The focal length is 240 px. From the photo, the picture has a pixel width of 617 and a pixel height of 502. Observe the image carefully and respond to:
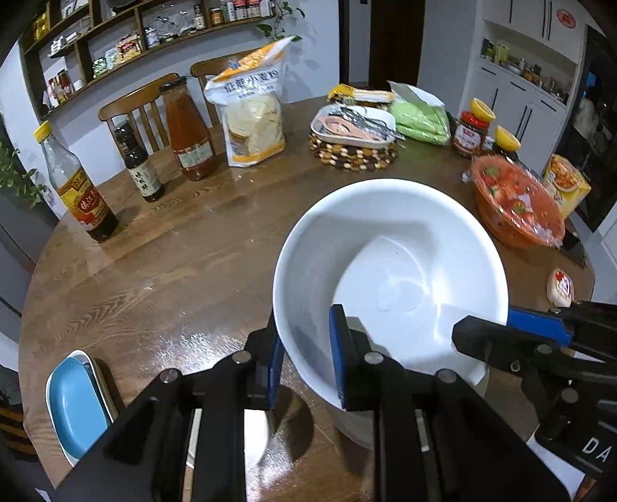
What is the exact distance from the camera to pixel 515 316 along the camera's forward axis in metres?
0.09

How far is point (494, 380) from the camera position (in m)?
0.17

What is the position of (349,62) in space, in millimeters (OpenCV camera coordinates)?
(556, -2579, 2543)

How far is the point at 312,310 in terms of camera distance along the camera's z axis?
4.81 inches

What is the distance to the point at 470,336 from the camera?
8.6 cm

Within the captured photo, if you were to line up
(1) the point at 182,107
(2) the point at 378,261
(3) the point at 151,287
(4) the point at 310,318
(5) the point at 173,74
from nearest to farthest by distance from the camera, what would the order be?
(4) the point at 310,318 < (2) the point at 378,261 < (3) the point at 151,287 < (1) the point at 182,107 < (5) the point at 173,74

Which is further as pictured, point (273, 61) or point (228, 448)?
point (273, 61)

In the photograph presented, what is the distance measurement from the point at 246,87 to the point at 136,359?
0.41 m

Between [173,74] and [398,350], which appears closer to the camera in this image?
[398,350]

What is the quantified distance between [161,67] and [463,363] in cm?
146.6

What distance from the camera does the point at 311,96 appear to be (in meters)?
1.36

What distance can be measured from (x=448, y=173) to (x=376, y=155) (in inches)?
5.62

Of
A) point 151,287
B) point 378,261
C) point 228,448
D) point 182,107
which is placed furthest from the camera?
point 182,107

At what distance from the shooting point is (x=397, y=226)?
13.6 centimetres

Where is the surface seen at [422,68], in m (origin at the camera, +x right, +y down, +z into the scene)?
(1.315, -2.125, 1.995)

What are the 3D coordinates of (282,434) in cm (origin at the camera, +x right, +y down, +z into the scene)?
(-2.4, 16.3, 17.0)

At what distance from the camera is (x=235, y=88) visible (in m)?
0.30

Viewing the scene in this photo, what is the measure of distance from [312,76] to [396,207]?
155.8cm

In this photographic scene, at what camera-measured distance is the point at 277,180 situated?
37.2cm

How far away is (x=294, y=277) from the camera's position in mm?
110

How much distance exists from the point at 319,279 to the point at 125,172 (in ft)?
1.99

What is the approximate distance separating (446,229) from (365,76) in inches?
148.46

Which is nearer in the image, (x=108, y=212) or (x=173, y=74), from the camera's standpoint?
(x=108, y=212)
